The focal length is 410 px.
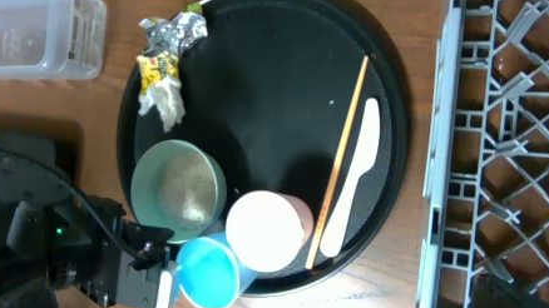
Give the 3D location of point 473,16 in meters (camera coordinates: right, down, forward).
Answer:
(0.195, -0.135, 0.406)

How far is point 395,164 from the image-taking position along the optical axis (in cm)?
42.1

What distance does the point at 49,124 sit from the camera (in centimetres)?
59.9

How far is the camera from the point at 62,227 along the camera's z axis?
34.2 centimetres

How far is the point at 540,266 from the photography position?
0.381 meters

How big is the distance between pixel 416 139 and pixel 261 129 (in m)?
0.173

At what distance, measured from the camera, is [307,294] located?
18.17 inches

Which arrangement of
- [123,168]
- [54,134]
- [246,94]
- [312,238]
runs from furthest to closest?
1. [54,134]
2. [123,168]
3. [246,94]
4. [312,238]

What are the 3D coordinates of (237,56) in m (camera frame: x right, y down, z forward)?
(-0.045, -0.118, 0.494)

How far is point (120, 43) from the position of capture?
22.00 inches

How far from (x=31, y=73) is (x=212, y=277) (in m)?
0.360

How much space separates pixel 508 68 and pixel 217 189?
324 mm

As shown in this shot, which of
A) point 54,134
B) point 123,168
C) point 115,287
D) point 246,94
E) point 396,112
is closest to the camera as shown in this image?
point 115,287

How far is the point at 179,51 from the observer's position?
0.505 m

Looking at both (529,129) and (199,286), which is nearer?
(529,129)

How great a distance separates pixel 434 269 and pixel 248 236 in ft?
0.558

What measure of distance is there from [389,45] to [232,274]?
0.956 feet

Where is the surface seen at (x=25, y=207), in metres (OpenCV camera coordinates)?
(-0.179, 0.038, 0.286)

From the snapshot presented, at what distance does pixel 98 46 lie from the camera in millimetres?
556

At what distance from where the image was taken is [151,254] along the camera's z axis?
37.9cm

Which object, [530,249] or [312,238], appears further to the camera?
[312,238]

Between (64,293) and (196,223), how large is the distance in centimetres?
26.0

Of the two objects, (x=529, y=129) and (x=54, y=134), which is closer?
(x=529, y=129)
